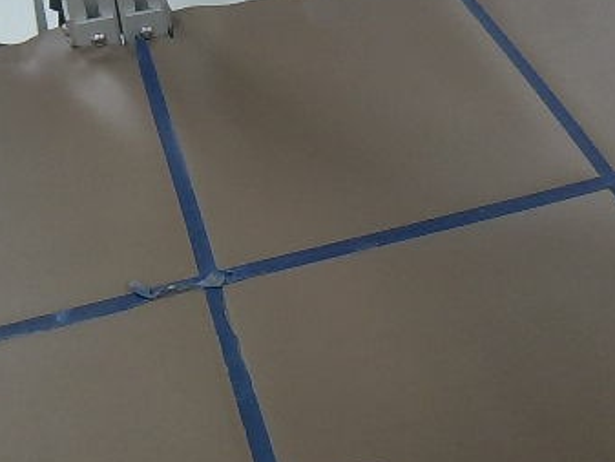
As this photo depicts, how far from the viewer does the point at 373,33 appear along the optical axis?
23.43 inches

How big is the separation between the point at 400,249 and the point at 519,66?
18.5 centimetres

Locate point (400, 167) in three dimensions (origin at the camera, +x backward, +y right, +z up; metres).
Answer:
(-0.509, 0.056, 0.038)

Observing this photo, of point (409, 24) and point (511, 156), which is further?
point (409, 24)

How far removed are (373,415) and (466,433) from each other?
4.4 cm

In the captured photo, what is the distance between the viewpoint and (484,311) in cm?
44.0

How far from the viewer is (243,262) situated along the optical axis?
46.1 centimetres

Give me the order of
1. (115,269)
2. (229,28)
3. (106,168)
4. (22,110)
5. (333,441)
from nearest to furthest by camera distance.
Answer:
(333,441) → (115,269) → (106,168) → (22,110) → (229,28)

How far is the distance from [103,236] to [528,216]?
0.787 ft

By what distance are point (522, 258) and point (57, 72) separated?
0.324 meters

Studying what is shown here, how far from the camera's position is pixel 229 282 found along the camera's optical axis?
451 millimetres

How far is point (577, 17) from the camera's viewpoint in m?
0.610

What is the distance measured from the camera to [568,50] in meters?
0.584

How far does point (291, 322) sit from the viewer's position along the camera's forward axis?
1.423ft

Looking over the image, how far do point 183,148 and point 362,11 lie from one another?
18.3 cm

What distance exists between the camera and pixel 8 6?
737 mm

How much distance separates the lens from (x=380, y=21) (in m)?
0.605

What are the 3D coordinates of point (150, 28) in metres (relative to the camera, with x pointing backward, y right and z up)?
(-0.574, -0.105, 0.136)

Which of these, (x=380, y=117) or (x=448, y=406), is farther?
(x=380, y=117)

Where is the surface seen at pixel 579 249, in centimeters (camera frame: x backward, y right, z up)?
(-46.7, 15.0, -1.0)

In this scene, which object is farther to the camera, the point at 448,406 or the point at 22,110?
the point at 22,110

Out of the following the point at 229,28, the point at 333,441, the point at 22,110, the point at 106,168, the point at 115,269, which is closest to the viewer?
the point at 333,441

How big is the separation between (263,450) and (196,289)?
100 mm
